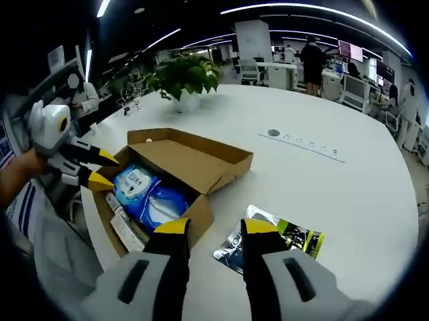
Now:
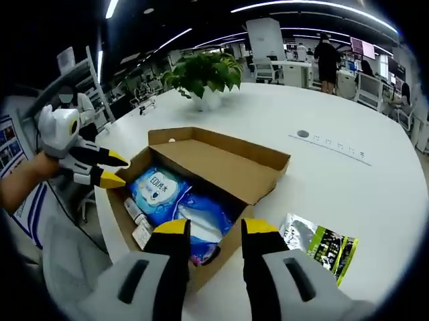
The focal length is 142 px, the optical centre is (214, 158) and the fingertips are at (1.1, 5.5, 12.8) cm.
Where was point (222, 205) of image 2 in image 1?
[183, 195]
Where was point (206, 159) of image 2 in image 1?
[175, 157]
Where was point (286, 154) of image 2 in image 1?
[248, 152]
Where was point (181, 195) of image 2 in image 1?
[151, 187]
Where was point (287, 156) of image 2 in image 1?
[249, 153]
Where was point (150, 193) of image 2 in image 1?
[127, 187]
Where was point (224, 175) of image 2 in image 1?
[187, 170]
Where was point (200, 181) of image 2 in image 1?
[168, 176]
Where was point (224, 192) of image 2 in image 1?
[185, 184]
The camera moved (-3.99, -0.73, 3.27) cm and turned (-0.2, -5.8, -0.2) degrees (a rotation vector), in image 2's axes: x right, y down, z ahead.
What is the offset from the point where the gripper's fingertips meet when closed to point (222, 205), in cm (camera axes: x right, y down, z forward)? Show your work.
Match in image 1: (183, 195)
Lens distortion: too large to triangulate
Depth ≈ 20.4 cm
Right of the camera ≈ 1.1 cm
Down from the camera ≈ 7.2 cm
Offset = (right, down, depth) − fingertips = (1.1, 7.2, 20.4) − (1.1, 5.5, 12.8) = (0.0, 1.7, 7.6) cm
Between the fingers? no
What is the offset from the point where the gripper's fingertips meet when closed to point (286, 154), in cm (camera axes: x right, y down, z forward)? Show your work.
Match in image 1: (248, 152)
Lens distortion: too large to triangulate
Depth ≈ 26.0 cm
Right of the camera ≈ 14.5 cm
Down from the camera ≈ -0.7 cm
Offset = (right, down, depth) − fingertips = (14.5, -0.7, 26.0) − (1.1, 5.5, 12.8) = (13.4, -6.2, 13.2) cm
Between the fingers? no
